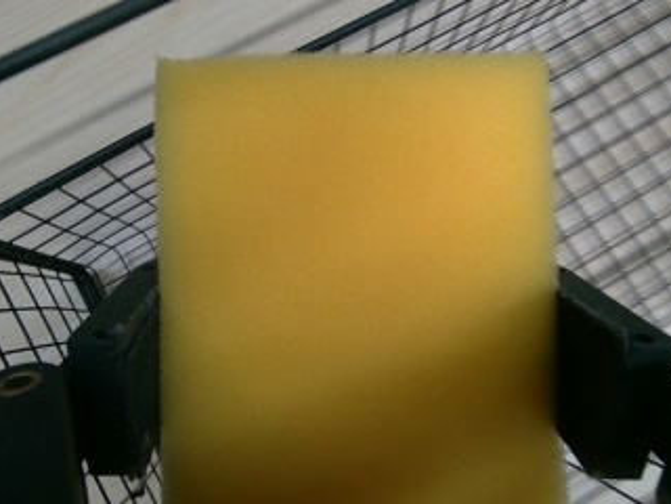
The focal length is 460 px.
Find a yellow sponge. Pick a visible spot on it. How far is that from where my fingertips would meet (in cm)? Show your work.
Where the fingertips would meet: pixel (345, 282), depth ≈ 11.4 cm
Yellow sponge: pixel (355, 274), depth ≈ 7.4 cm
Forward = object depth − fingertip depth = 7.4 − 11.4 = -4.0 cm
Right of the fingertips ≈ -0.2 cm
Down from the fingertips ≈ -0.4 cm
Total distance = √(forward² + right² + down²) = √((-4.0)² + (-0.2)² + (-0.4)²) = 4.0 cm
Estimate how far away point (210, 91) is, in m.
0.073
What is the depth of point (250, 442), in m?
0.074
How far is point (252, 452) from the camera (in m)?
0.074
